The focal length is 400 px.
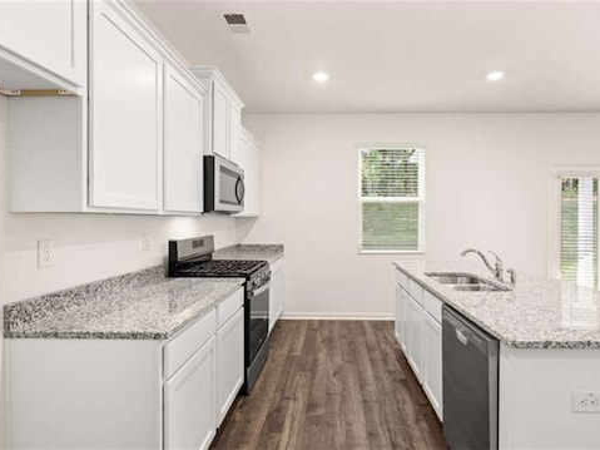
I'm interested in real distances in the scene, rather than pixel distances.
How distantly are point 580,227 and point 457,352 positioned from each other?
4176mm

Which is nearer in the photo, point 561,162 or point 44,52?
point 44,52

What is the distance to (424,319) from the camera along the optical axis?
2587 millimetres

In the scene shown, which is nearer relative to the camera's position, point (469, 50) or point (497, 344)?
point (497, 344)

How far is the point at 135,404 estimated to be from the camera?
61.1 inches

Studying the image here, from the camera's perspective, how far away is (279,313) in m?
4.76

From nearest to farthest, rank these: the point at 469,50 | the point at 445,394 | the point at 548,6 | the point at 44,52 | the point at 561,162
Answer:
the point at 44,52 → the point at 445,394 → the point at 548,6 → the point at 469,50 → the point at 561,162

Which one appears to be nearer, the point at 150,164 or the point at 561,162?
the point at 150,164

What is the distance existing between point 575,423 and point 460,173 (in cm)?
398

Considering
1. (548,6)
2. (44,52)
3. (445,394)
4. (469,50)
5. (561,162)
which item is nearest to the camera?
(44,52)

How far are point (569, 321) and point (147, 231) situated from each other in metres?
2.47

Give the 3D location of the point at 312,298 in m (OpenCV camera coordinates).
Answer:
(0.17, 0.95, 5.09)

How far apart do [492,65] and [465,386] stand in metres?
2.86

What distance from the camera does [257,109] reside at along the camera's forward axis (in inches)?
194

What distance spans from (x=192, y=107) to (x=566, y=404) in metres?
2.50

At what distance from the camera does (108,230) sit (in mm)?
2303

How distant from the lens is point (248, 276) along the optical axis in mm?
2778

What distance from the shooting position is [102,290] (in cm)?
217

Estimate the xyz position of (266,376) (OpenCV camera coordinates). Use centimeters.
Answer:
(-26, 122, 320)

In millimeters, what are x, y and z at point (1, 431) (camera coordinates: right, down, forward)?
(-1125, 783, 1578)

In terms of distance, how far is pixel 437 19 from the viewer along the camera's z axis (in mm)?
2611

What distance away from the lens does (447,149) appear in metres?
4.95

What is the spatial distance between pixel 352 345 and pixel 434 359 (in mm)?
1692
